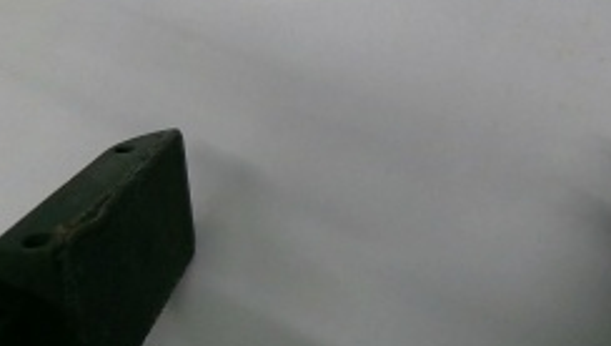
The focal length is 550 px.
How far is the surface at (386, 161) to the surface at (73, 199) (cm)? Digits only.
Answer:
5.7
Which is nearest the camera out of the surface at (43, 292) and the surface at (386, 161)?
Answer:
surface at (43, 292)
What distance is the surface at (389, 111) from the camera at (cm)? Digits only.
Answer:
11.1
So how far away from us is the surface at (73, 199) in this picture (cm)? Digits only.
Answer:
6.9
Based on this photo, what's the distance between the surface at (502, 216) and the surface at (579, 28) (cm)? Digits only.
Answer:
5.0
